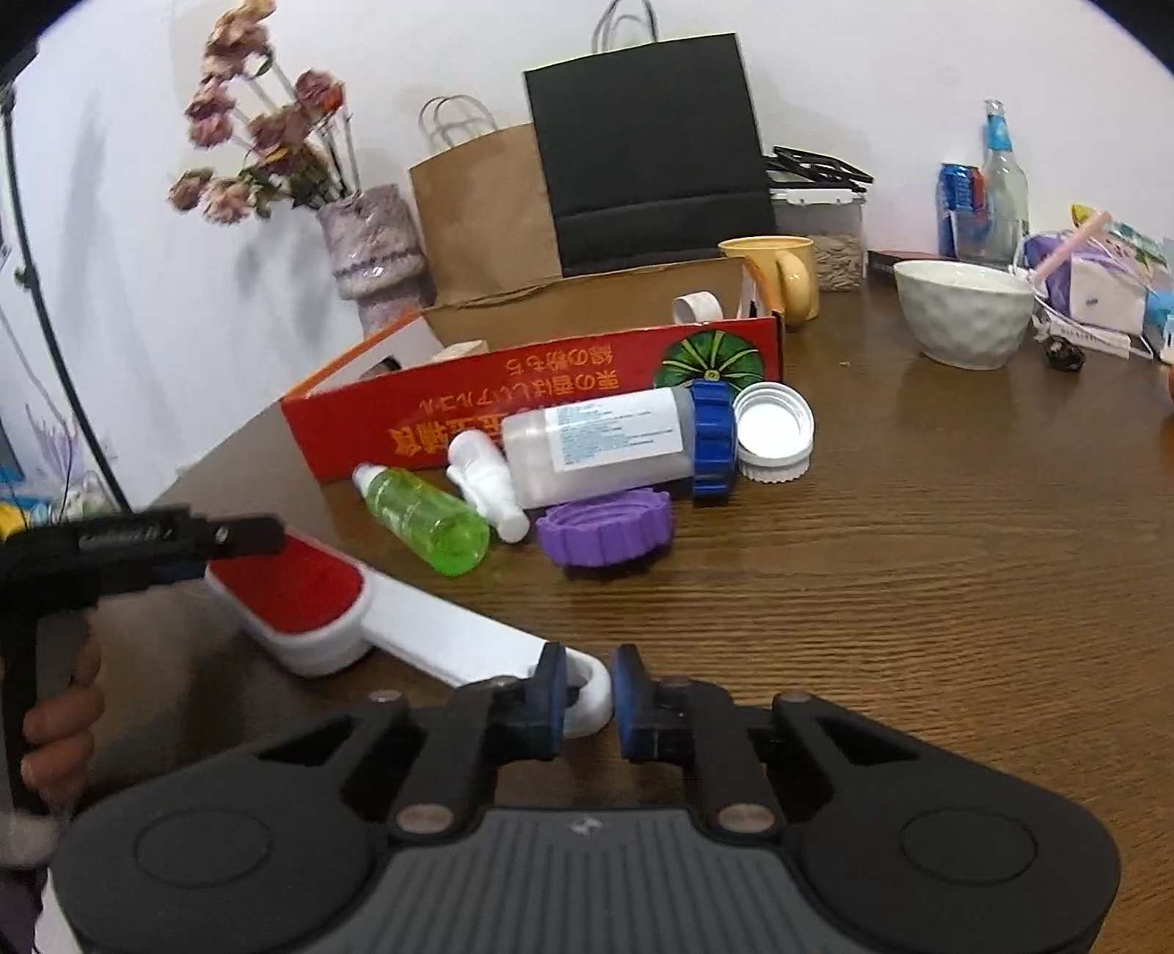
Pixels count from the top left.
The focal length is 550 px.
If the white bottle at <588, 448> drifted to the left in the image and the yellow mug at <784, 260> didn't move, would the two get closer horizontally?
No.

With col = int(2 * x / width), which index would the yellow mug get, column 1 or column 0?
Column 1.

